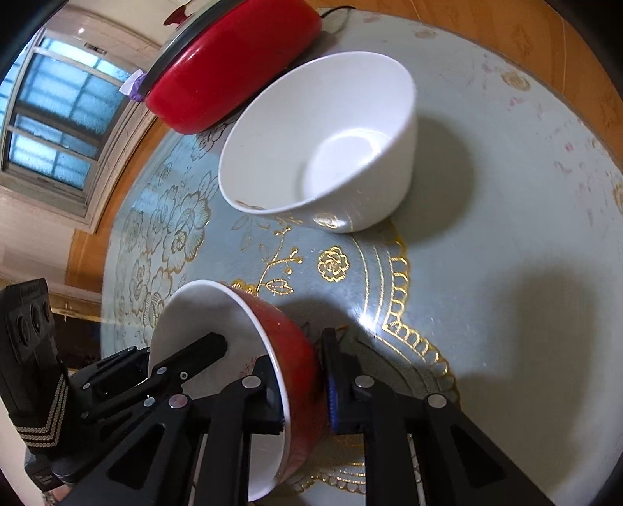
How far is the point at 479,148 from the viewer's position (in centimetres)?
9.5

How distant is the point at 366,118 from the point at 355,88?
0.076 ft

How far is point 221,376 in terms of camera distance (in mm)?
150

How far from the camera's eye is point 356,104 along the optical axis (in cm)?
10.9

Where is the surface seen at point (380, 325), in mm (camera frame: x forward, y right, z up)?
(112, 36, -26)

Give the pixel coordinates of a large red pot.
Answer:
[234, 66]

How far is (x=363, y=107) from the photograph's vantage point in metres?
0.11

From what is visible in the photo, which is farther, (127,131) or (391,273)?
(127,131)

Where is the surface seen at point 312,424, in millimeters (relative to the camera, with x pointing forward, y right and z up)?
(80, 2, -59)

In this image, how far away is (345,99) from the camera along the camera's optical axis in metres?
0.11

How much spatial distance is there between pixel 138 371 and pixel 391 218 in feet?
0.63

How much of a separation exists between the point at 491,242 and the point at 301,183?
11.5 cm

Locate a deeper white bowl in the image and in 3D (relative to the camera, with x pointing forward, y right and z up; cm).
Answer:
(323, 156), at (14.2, 1.1, 7.5)

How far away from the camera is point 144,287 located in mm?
287

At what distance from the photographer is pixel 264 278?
15.9 cm

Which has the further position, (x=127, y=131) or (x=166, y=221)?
(x=127, y=131)

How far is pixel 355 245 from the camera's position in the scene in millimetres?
128

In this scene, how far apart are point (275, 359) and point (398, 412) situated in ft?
0.14

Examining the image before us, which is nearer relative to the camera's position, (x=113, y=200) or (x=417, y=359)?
(x=417, y=359)
